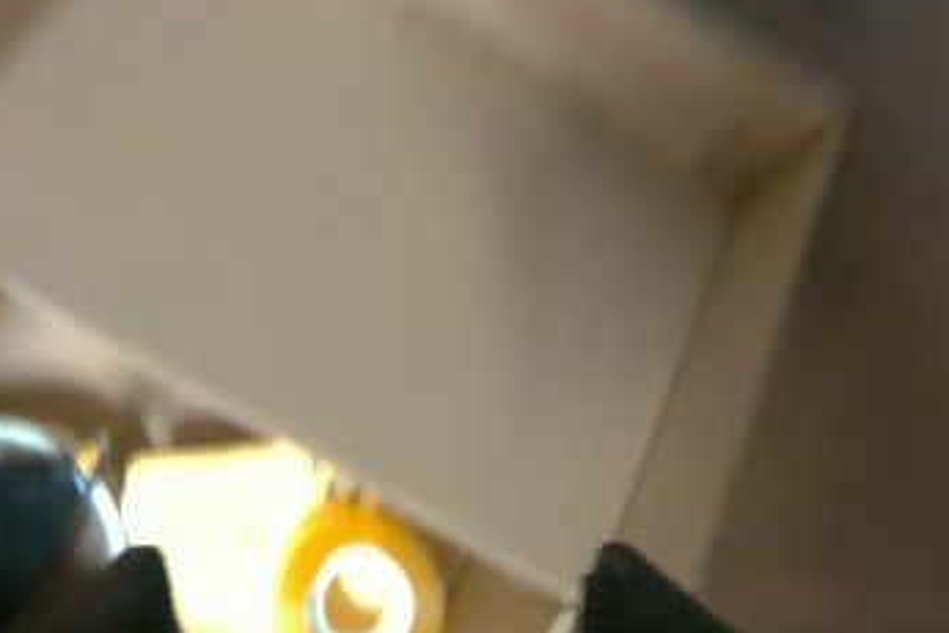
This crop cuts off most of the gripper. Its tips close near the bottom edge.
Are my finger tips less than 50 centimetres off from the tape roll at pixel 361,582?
Yes.

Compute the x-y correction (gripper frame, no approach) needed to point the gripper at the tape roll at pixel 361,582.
It's 0.5 centimetres to the left and 12.4 centimetres down in the gripper's frame.

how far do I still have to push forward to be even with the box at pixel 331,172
I'd say 15.4 centimetres.

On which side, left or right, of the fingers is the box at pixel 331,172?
For the box at pixel 331,172, it's left.

